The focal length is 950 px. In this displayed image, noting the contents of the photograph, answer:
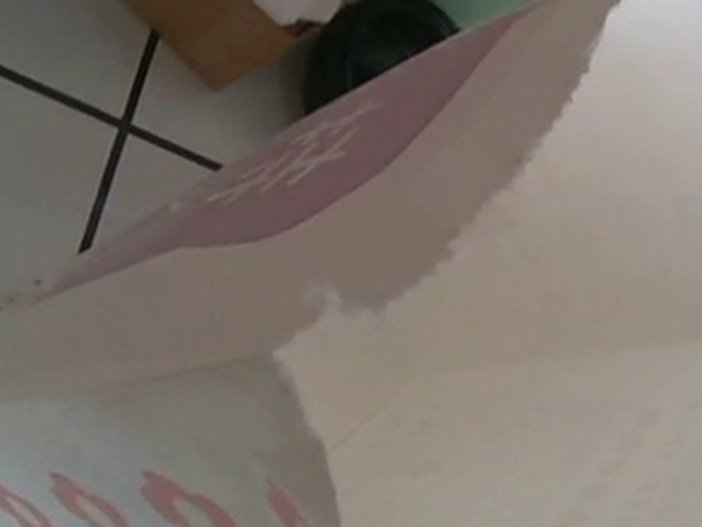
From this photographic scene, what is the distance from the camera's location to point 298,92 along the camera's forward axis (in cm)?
40.5

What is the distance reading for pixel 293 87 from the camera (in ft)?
1.323

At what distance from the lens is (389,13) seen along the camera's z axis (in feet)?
1.296

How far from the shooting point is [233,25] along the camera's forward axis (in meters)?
0.344

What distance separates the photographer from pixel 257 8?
0.332 meters
